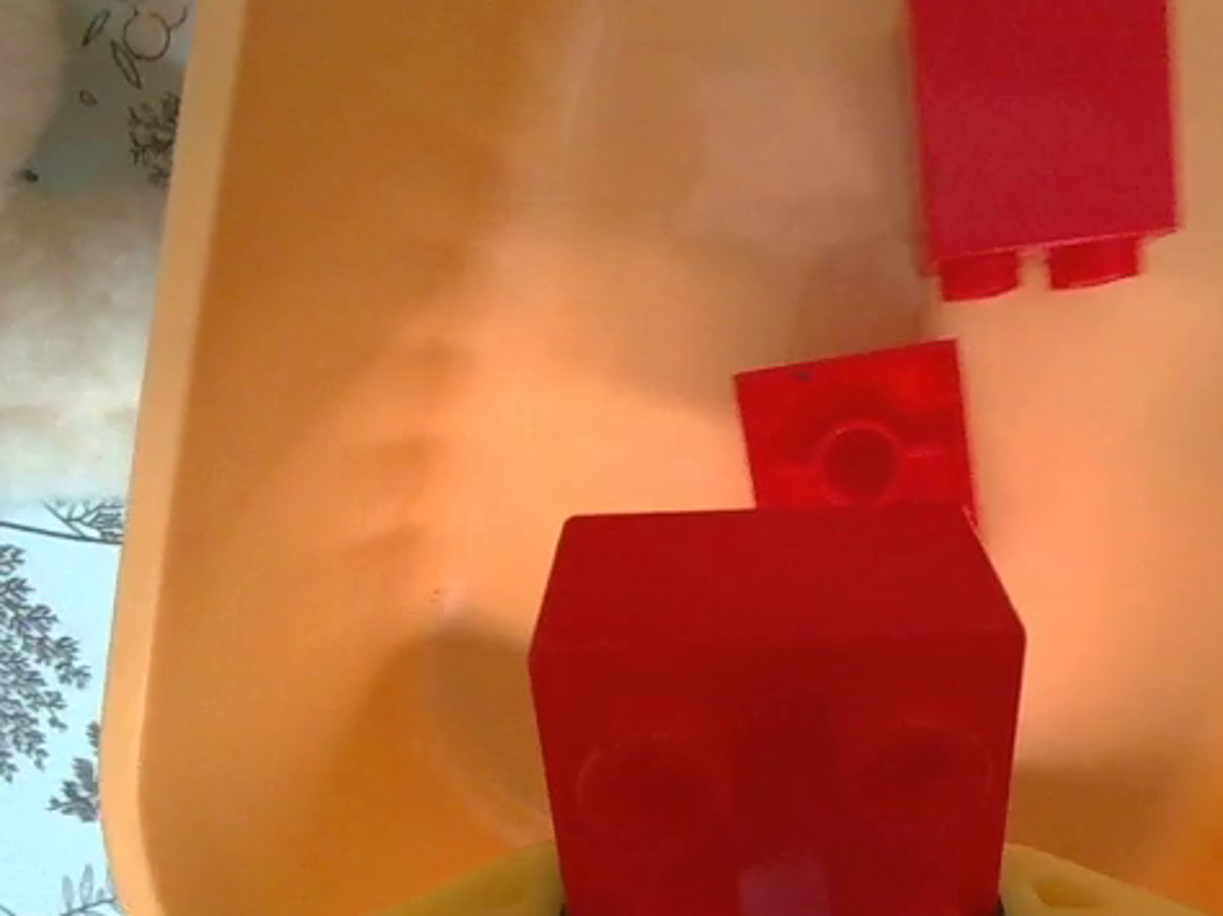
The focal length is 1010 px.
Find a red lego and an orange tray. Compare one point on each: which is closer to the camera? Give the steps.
Red lego: at (1038, 27), depth ≈ 12.2 cm
Orange tray: at (532, 171), depth ≈ 15.8 cm
Comparison: 12.2 < 15.8
Answer: red lego
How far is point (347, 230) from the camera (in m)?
0.127
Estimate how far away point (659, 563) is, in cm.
7.2
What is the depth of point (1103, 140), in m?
0.123
